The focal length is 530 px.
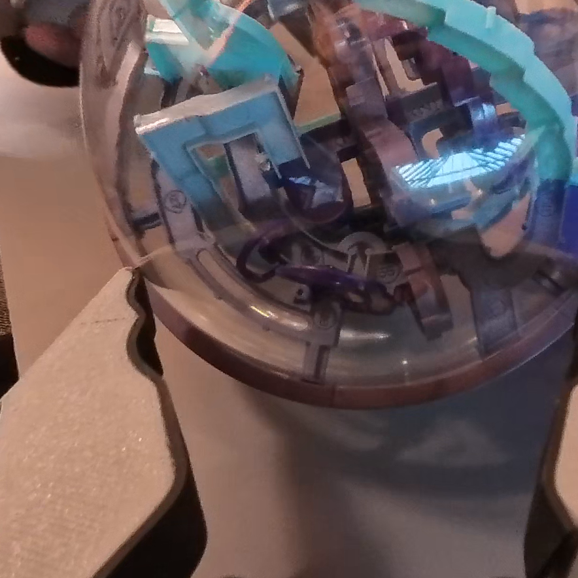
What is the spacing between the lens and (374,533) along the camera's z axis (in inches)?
6.45

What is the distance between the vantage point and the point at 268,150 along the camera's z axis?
102 mm

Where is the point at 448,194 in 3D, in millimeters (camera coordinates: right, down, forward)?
(32, -18, 99)

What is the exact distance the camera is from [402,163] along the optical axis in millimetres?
98

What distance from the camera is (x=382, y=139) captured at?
98mm

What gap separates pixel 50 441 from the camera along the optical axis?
3.32 inches

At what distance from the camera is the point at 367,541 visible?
0.162m

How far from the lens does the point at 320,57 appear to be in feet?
0.320

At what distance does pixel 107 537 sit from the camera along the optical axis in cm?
6.9

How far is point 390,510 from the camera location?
16.8 cm
